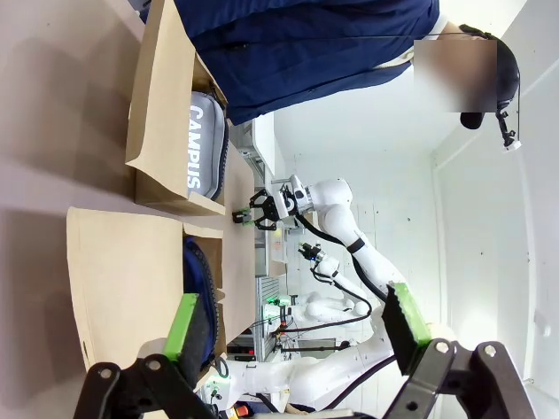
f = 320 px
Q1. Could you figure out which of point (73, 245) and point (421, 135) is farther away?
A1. Point (421, 135).

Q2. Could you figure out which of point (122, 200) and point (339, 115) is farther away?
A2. Point (339, 115).

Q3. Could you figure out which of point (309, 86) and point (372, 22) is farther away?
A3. Point (309, 86).

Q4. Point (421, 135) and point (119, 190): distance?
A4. 3558 mm.

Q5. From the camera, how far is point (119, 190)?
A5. 400 mm.

